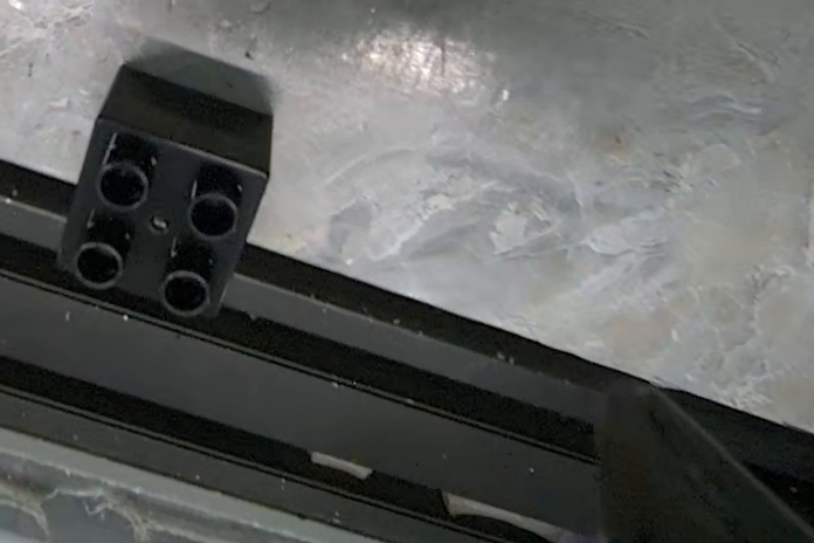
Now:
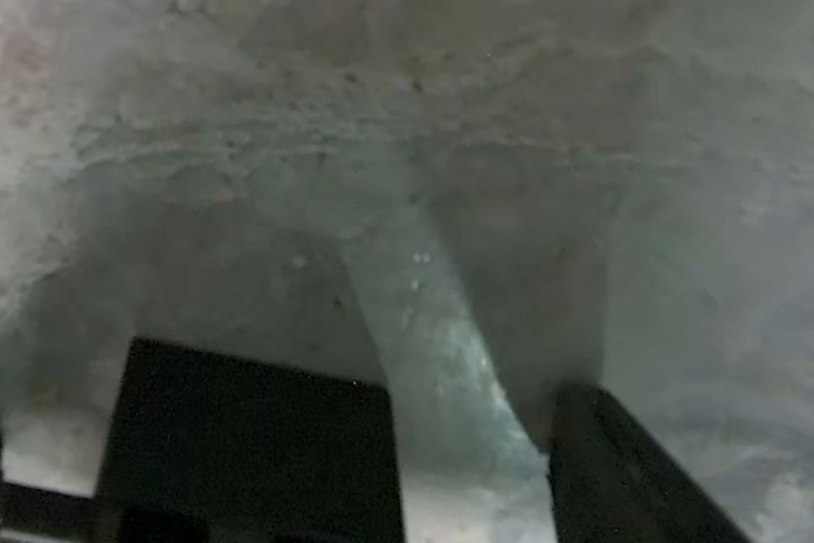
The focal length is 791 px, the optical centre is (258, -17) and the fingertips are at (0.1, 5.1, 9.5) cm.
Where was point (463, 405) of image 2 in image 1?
[316, 133]
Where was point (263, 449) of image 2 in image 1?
[191, 123]
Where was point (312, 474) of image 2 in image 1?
[223, 140]
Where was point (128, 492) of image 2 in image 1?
[110, 124]
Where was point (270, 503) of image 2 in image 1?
[196, 143]
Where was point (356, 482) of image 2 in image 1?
[248, 148]
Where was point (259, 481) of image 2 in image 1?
[190, 134]
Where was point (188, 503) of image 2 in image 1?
[144, 135]
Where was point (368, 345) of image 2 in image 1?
[263, 86]
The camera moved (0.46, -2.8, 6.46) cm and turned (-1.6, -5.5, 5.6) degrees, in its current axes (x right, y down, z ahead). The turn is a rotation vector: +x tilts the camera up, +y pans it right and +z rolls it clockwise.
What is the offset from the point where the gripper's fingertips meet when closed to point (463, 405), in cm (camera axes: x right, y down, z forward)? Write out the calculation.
In image 1: (316, 133)
Lens distortion: small
Without the rotation = (316, 133) rotated by (1.6, 5.5, -5.6) degrees = (406, 102)
Disparity in y = 102 - 405 = -303 px
Pixels from centre = 102 - (-17) = 119 px
Depth = (focal length * move down - pixels from centre * move ahead) / disparity = (791 * (-2.8) - 119 * 6.46) / (-303) = (-2214.8 - 768.74) / (-303) = -2983.54 / (-303) = 9.8 cm
Right of the camera: about 2.5 cm
Down from the camera: about 4.9 cm
From the fingertips = (right, down, depth) - fingertips = (2.5, 4.9, 9.8) - (0.1, 5.1, 9.5) = (2.4, -0.2, 0.3) cm
If I closed now, would that point be between the fingertips? maybe
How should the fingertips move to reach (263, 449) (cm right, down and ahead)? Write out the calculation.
In image 1: (191, 123)
Lens distortion: small
Without the rotation = (191, 123) rotated by (1.6, 5.5, -5.6) degrees = (280, 102)
Disparity in y = 102 - 449 = -347 px
Pixels from centre = 102 - (-17) = 119 px
Depth = (focal length * move down - pixels from centre * move ahead) / disparity = (791 * (-2.8) - 119 * 6.46) / (-347) = (-2214.8 - 768.74) / (-347) = -2983.54 / (-347) = 8.6 cm
Right of the camera: about 0.1 cm
Down from the camera: about 4.7 cm
From the fingertips = (right, down, depth) - fingertips = (0.1, 4.7, 8.6) - (0.1, 5.1, 9.5) = (0.0, -0.4, -0.9) cm
If I closed now, would that point be between the fingertips? yes
